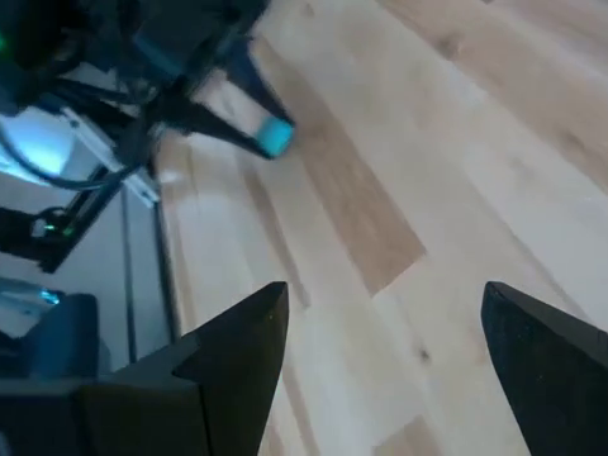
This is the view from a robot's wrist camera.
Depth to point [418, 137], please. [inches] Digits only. 10.8
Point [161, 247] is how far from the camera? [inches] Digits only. 18.8
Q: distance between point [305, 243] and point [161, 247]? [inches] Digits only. 8.9
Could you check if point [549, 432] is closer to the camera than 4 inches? Yes.
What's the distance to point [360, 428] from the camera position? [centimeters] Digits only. 23.0
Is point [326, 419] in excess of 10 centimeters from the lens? Yes.
